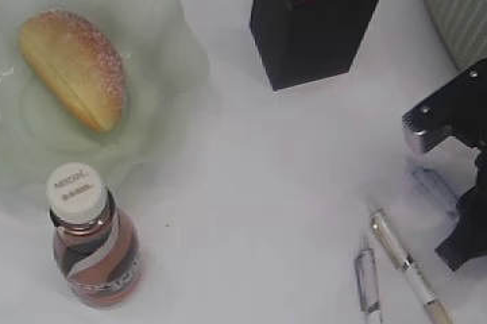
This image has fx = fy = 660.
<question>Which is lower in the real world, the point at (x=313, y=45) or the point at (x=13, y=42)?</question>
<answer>It's the point at (x=13, y=42).</answer>
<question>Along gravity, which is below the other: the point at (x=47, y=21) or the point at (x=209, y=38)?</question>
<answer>The point at (x=209, y=38) is lower.</answer>
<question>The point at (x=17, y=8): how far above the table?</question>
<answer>It's 4 cm up.</answer>
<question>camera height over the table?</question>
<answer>It's 50 cm up.</answer>
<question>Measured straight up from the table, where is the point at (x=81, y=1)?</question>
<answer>Its height is 3 cm.</answer>
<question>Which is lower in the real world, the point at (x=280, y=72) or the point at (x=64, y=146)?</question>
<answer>The point at (x=64, y=146) is lower.</answer>
